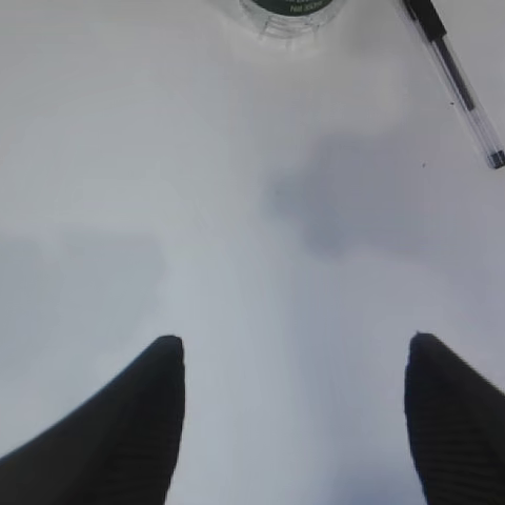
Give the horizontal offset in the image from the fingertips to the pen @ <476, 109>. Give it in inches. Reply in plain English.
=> Compared with the fingertips, the pen @ <476, 109> sits off to the side by 4.1 in to the right.
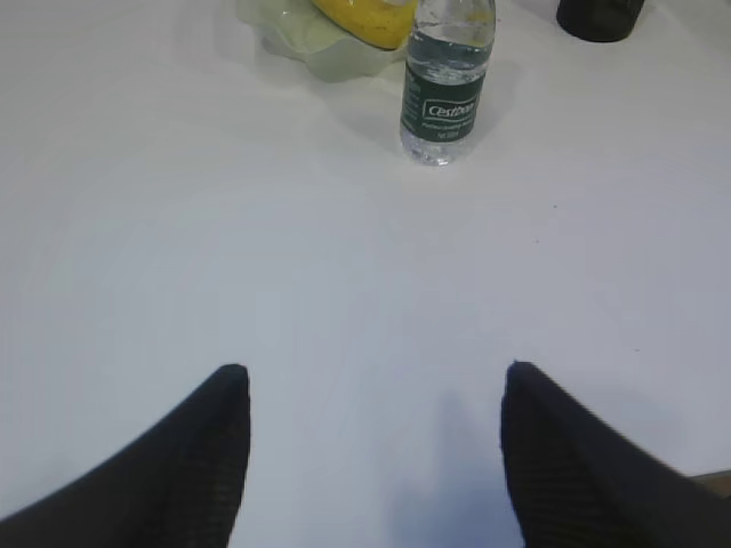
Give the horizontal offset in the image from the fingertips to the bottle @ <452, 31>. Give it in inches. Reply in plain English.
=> Compared with the fingertips, the bottle @ <452, 31> sits off to the side by 2.1 in to the right.
